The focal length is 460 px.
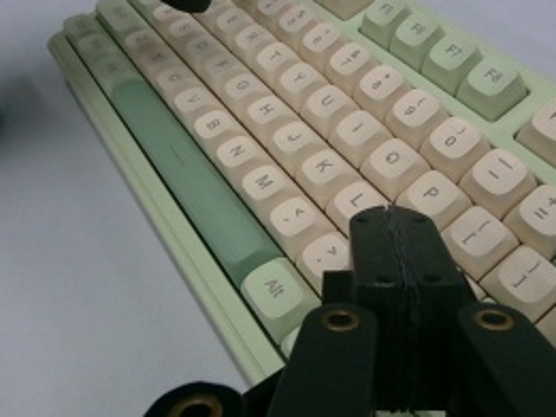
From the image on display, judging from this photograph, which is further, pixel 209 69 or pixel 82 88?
pixel 82 88

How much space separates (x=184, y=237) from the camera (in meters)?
0.17

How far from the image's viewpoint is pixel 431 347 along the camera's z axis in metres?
0.07

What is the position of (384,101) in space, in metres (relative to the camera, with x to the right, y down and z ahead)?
(0.039, -0.039, 0.164)

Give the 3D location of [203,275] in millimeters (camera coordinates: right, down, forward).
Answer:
(-23, 22, 155)

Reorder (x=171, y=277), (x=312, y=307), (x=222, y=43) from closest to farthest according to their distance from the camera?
(x=312, y=307) < (x=171, y=277) < (x=222, y=43)

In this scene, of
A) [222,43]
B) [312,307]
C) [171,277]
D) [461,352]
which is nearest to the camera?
[461,352]

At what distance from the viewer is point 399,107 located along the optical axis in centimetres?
15.9

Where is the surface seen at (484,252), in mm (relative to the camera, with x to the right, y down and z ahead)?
(59, 12, 124)

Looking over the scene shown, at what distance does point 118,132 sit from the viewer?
205 mm

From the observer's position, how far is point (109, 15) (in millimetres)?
249

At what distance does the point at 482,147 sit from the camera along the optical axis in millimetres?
141

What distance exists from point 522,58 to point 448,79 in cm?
7.0

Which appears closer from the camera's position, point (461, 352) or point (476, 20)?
point (461, 352)

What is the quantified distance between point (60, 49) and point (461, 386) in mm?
257

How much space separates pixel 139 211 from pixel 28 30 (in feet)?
0.61

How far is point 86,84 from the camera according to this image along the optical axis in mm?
231

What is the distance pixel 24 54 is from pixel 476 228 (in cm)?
29.0

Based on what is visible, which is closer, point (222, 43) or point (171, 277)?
point (171, 277)

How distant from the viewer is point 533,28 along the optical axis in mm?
211

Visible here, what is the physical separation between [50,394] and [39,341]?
0.88 inches

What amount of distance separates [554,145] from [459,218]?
1.51 inches

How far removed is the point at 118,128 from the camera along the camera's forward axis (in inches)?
8.12
